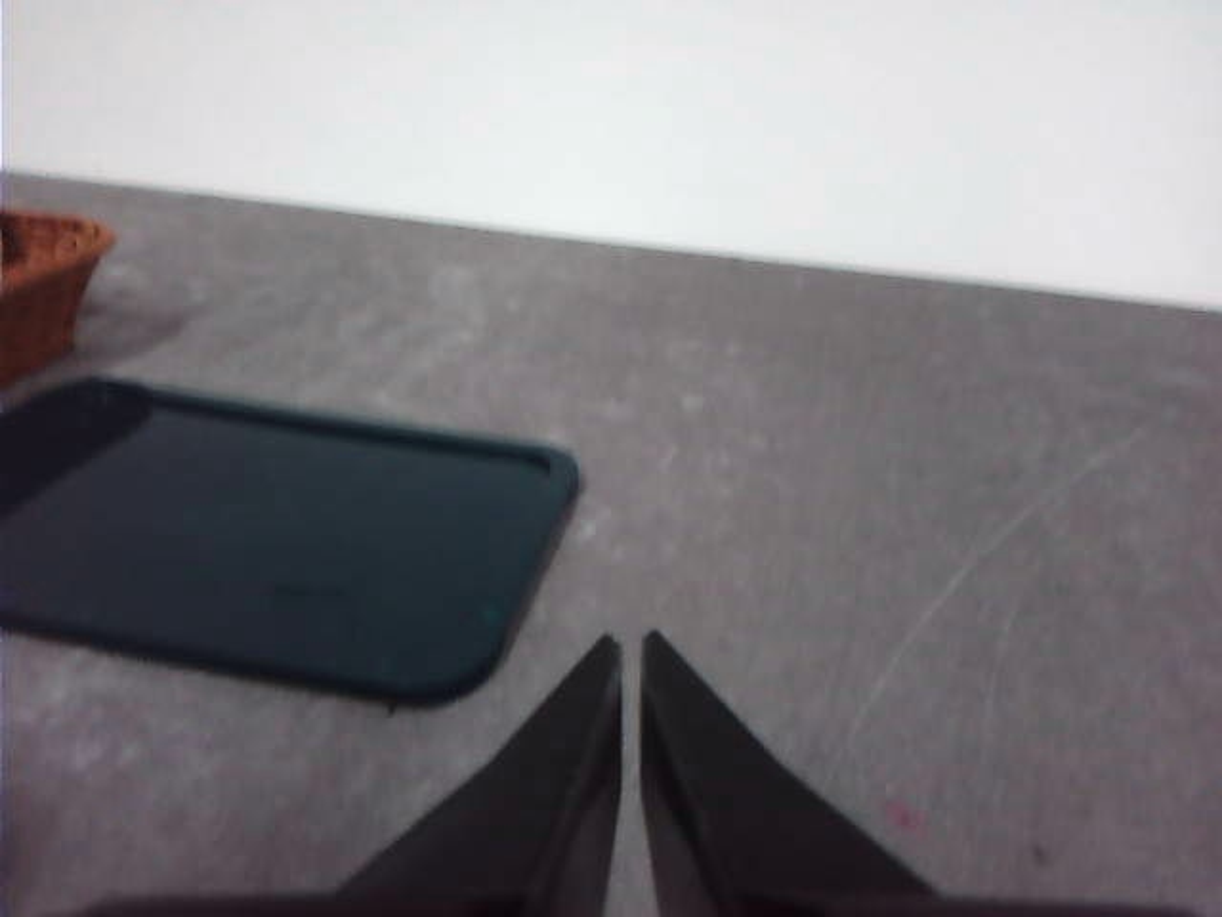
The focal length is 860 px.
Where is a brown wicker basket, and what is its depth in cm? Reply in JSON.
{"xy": [52, 253], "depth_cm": 43.4}
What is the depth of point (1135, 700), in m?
0.299
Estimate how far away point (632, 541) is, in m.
0.360
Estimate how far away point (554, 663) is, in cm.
29.7
